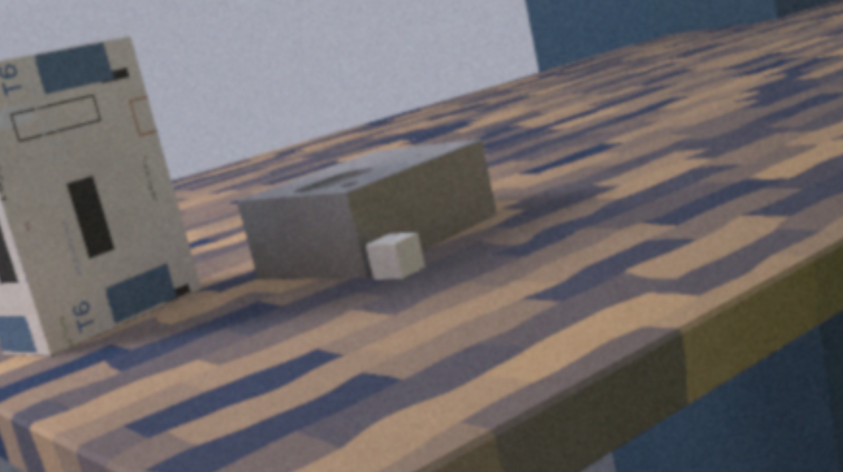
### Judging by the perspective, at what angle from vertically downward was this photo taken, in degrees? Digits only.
79

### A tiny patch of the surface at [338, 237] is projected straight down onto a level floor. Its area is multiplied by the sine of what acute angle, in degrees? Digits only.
0

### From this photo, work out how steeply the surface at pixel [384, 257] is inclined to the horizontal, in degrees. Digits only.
90

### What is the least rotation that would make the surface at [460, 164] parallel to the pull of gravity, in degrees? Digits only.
0

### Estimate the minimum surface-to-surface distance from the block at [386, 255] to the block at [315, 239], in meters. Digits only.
0.008

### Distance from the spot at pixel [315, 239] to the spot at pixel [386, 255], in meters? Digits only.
0.054

